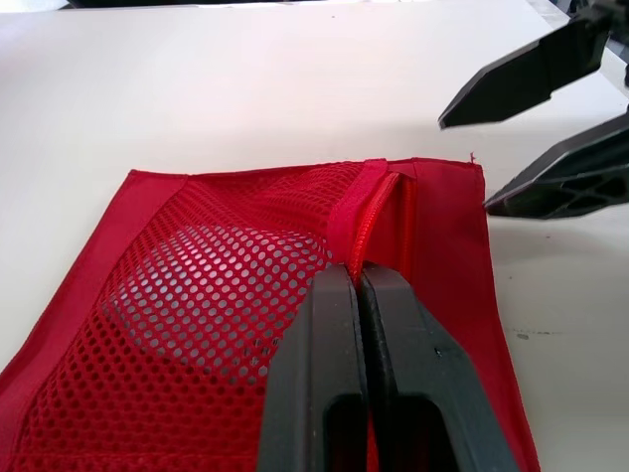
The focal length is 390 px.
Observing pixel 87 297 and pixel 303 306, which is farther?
pixel 87 297

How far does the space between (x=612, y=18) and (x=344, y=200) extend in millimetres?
131

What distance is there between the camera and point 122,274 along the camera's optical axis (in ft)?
0.52

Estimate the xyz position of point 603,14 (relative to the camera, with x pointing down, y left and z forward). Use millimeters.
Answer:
(-88, -115, 152)

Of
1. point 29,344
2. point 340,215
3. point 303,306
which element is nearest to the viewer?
point 303,306

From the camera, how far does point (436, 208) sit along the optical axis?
0.17 meters

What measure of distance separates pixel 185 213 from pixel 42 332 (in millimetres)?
75

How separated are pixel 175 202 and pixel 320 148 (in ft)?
0.32

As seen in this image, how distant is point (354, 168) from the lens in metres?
0.17

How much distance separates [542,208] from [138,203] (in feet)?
0.61

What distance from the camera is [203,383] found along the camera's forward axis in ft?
0.39

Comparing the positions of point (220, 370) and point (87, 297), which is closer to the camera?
point (220, 370)

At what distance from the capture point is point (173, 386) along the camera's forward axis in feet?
0.40

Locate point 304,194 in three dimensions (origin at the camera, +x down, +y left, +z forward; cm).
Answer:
(-1.7, 0.4, 16.3)

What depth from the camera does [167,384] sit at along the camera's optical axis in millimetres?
121

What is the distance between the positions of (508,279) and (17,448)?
18.7cm

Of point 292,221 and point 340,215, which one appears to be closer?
point 340,215

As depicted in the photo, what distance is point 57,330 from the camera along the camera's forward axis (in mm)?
156

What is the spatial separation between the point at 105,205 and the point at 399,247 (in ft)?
0.55

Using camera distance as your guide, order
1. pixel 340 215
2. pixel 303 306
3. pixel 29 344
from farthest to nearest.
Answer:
1. pixel 29 344
2. pixel 340 215
3. pixel 303 306

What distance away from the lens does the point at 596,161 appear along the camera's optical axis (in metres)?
0.12

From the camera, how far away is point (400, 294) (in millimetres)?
74

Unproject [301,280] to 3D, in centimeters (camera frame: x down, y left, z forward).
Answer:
(1.5, 0.4, 12.8)
